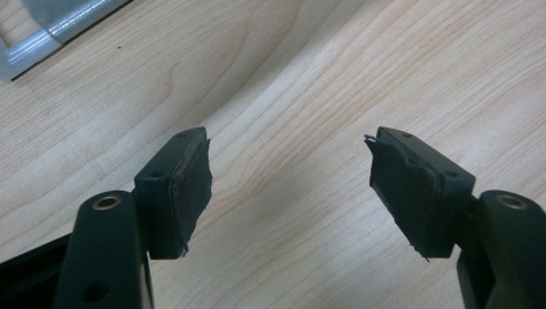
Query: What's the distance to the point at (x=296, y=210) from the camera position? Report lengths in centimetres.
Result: 14.6cm
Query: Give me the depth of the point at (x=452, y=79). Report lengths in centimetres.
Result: 15.6cm
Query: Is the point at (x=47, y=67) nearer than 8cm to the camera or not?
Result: No
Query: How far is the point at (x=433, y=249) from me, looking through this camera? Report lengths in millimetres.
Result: 79mm
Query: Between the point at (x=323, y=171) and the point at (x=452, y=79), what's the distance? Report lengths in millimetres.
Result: 90mm
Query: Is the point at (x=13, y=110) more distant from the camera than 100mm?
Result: Yes
